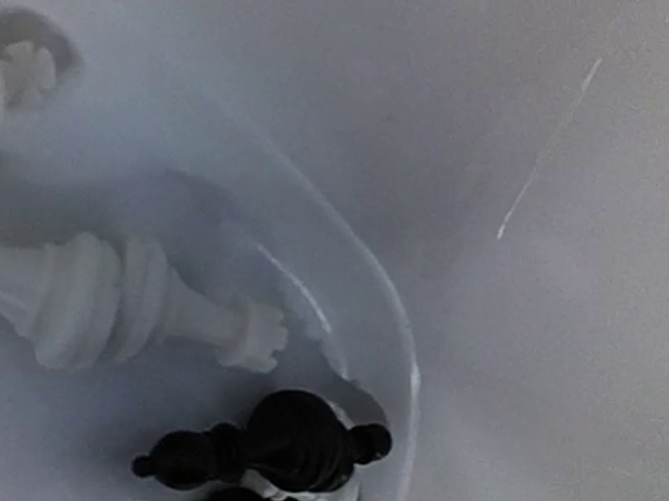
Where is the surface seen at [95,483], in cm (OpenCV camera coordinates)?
(-4.0, 3.9, 8.3)

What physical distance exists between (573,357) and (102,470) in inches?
3.37

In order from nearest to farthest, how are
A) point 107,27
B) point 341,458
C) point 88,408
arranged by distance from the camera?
point 107,27, point 88,408, point 341,458

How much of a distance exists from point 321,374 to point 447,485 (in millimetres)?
38

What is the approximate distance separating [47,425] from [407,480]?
0.078m

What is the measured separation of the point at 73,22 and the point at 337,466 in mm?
85

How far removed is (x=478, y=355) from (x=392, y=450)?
0.101 ft

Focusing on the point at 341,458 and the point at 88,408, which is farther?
the point at 341,458

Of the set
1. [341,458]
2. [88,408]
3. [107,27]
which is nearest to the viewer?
[107,27]

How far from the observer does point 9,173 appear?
60 mm

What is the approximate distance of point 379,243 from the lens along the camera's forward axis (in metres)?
0.101

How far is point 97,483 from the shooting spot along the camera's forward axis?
0.084 m

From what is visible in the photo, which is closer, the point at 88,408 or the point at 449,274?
the point at 88,408

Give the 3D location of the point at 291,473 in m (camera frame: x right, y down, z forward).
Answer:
(-0.007, 0.040, 0.096)

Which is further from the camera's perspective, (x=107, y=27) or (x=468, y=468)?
(x=468, y=468)

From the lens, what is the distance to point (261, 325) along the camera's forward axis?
8.1 centimetres

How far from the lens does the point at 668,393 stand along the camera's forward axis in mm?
87

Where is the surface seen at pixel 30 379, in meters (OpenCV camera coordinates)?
(-0.043, 0.019, 0.071)

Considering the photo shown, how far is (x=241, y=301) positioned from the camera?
8.1cm

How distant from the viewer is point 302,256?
0.094m

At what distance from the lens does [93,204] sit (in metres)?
0.070

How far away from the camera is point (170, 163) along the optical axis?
7.5 centimetres
